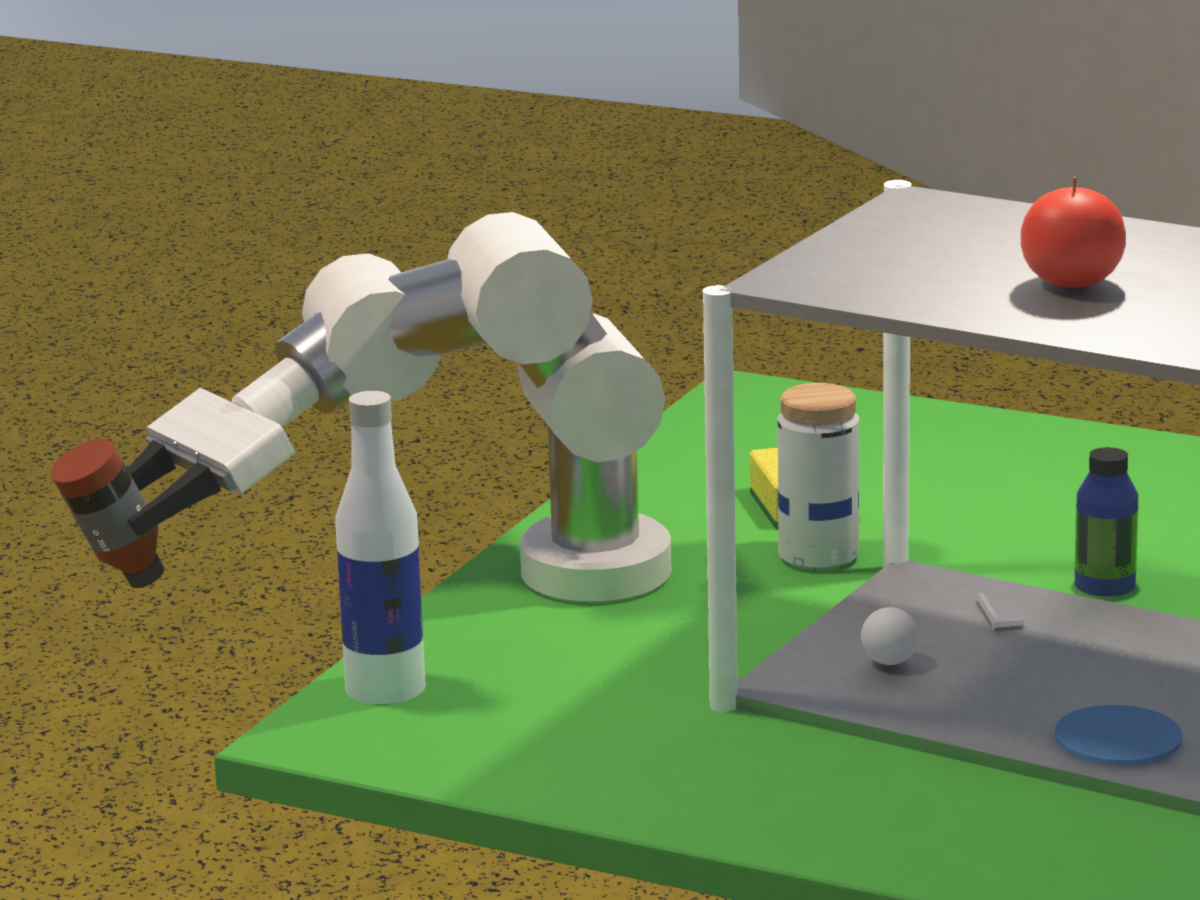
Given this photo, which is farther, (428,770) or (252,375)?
(252,375)

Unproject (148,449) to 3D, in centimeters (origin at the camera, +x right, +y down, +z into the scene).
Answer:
(-35.1, 0.0, 269.6)

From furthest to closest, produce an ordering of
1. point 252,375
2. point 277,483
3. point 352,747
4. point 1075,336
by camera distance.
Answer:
point 252,375 > point 277,483 > point 352,747 > point 1075,336

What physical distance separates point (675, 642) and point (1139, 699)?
14.32 inches

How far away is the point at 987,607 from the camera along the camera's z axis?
104.66 inches

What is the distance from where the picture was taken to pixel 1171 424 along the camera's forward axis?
5635mm

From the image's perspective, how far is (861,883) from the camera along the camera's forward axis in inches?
90.19

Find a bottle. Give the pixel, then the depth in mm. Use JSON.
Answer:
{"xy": [108, 509], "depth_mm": 2614}

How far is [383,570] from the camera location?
252.8cm

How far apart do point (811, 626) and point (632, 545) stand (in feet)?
0.579

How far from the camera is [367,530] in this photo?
2.517 m

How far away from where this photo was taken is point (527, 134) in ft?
23.998

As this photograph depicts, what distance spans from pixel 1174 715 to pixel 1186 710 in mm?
13

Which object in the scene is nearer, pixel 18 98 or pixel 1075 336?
pixel 1075 336

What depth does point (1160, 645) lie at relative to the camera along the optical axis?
8.535 feet

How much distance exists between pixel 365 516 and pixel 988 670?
0.475 meters

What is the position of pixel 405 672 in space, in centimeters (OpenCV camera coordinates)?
(-14.4, 16.5, 256.4)

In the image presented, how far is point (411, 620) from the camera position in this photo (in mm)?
2554
